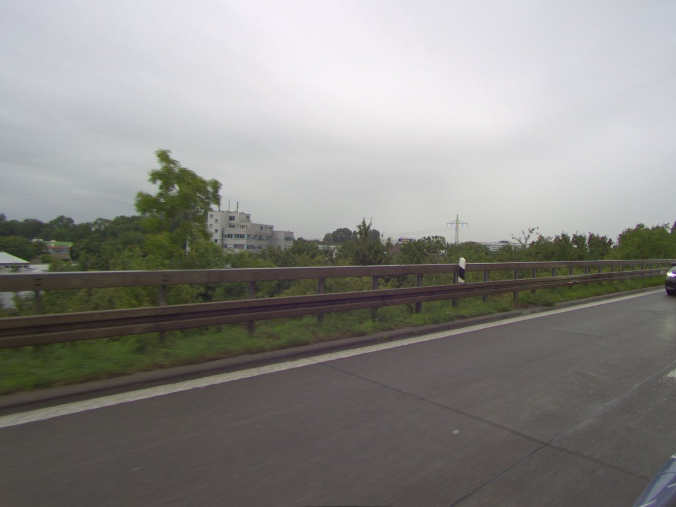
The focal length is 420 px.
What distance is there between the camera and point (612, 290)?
14.4 m

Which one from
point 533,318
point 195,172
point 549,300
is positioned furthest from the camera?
point 549,300

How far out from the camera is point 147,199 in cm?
967

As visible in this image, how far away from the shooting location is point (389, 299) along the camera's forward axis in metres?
7.85

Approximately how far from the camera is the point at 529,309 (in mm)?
10356

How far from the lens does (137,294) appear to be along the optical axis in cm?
839

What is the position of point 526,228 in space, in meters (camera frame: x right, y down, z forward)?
(13.16, -1.67, 28.89)

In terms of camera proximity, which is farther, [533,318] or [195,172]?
[195,172]

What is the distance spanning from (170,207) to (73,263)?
1437cm

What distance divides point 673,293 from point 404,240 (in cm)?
2854

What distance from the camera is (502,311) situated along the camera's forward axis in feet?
31.6

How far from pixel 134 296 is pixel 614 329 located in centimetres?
924

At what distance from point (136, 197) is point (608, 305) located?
1221cm

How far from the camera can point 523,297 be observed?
11.8 metres

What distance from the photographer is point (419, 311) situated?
900cm

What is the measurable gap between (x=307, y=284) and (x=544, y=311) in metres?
6.37

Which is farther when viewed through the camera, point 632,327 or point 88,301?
point 88,301

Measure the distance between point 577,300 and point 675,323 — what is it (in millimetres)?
3661

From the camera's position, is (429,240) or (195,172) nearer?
(195,172)

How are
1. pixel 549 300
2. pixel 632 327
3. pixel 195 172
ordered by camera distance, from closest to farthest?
pixel 632 327
pixel 195 172
pixel 549 300

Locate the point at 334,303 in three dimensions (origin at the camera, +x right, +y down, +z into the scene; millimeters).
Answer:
(-51, 802, 6993)

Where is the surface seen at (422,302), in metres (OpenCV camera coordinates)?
(1.93, 1.07, 9.55)

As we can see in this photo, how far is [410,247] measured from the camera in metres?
41.4
